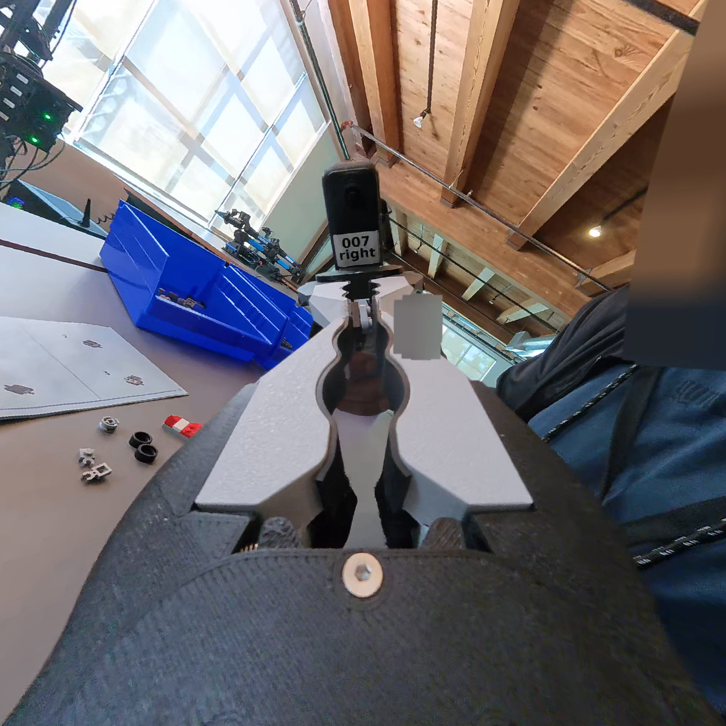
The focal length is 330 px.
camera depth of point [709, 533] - 0.185 meters.
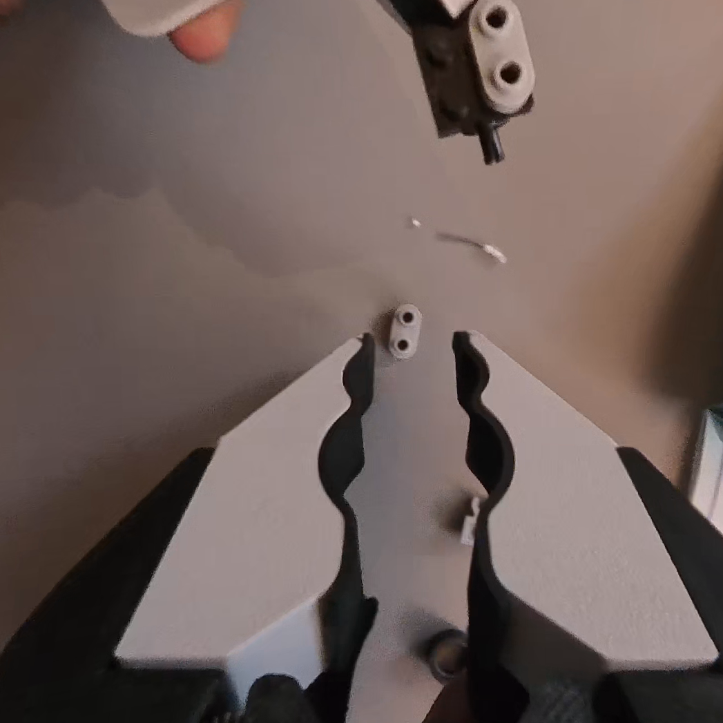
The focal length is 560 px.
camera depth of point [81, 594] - 0.072 meters.
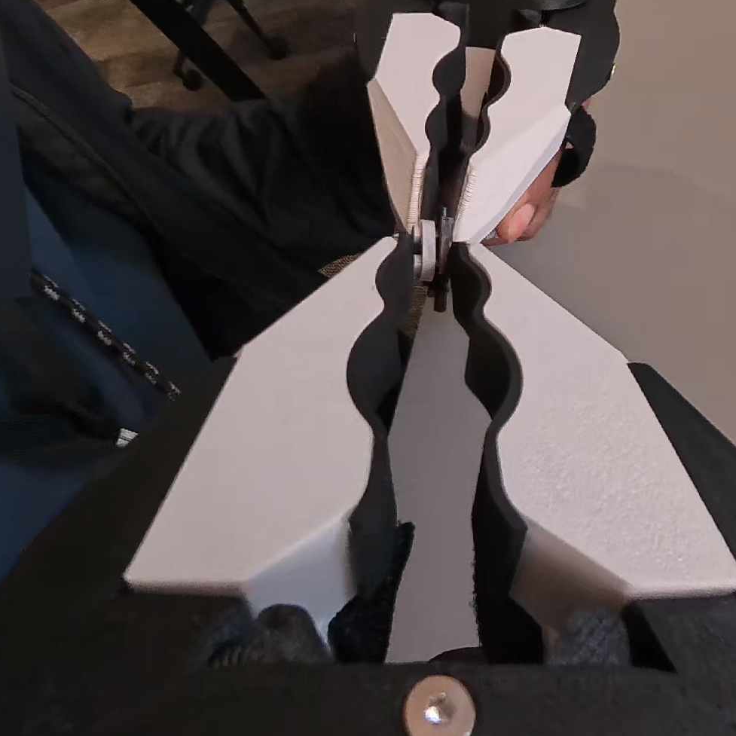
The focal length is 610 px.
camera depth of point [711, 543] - 0.068 meters.
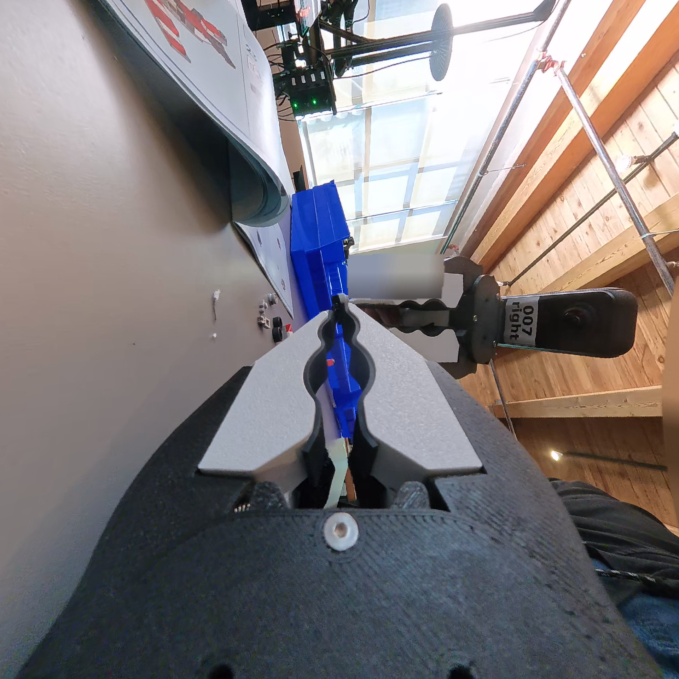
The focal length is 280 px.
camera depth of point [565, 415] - 3.214 meters.
